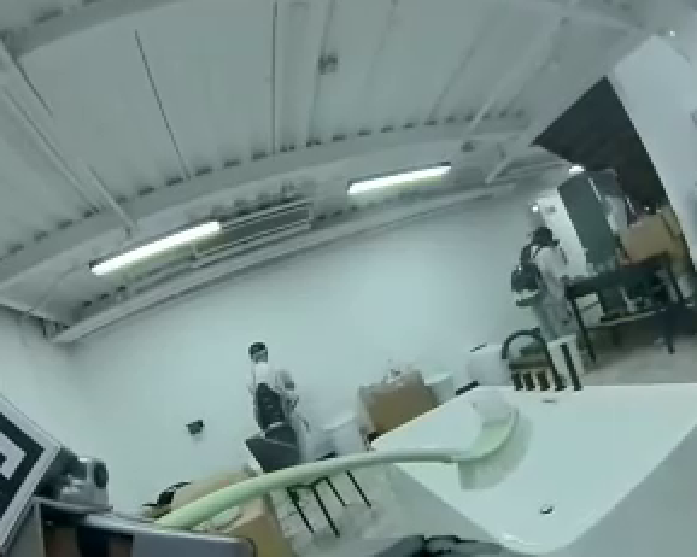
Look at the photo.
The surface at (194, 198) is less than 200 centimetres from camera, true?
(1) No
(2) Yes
1

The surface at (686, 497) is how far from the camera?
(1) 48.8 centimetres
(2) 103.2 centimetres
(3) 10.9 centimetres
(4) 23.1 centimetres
1

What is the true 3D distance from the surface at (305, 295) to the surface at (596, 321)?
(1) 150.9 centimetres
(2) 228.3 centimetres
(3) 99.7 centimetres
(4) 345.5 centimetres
4

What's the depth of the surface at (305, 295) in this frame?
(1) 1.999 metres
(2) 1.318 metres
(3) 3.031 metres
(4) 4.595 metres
4

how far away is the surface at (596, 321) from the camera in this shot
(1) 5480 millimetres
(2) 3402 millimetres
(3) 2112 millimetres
2

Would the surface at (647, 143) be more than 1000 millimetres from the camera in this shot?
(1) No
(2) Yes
2

